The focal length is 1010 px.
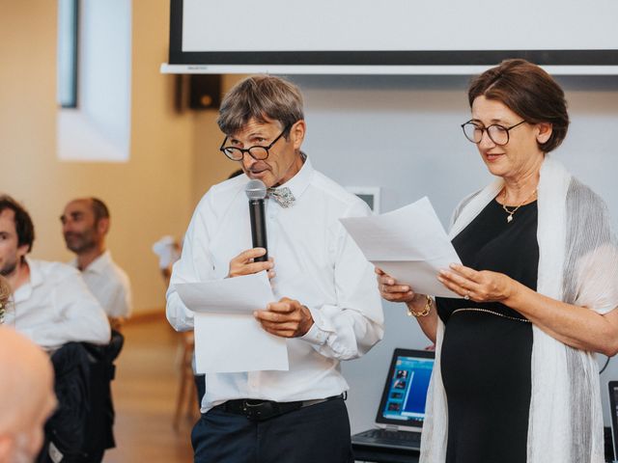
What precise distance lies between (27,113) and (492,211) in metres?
8.31

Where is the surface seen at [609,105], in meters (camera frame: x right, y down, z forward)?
(1.07, -0.45, 3.60)

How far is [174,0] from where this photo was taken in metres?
4.00

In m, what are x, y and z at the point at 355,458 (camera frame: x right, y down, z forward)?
(0.15, 0.74, 3.30)

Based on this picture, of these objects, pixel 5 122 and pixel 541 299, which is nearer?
pixel 541 299

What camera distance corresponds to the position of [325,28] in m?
3.80

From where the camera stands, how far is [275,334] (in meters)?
2.50

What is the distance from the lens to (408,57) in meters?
3.69

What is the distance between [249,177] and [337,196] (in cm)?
25

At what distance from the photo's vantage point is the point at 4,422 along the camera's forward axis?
4.04ft

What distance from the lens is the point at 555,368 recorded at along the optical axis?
8.07 ft

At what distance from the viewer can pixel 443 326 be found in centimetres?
276

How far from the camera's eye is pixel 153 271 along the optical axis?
1334cm

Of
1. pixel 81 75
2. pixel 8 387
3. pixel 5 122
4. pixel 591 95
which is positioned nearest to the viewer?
pixel 8 387

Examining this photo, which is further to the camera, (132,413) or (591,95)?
(132,413)

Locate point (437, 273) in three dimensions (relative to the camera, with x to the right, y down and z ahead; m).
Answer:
(0.31, 0.10, 2.40)

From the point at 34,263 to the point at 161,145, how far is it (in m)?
8.66

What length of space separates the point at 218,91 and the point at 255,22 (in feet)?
31.7

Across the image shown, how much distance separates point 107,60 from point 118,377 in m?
4.65

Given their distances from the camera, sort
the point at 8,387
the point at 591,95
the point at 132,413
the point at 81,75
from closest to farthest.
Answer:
the point at 8,387, the point at 591,95, the point at 132,413, the point at 81,75

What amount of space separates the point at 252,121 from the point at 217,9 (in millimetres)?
1445

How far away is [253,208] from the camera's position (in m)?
2.54
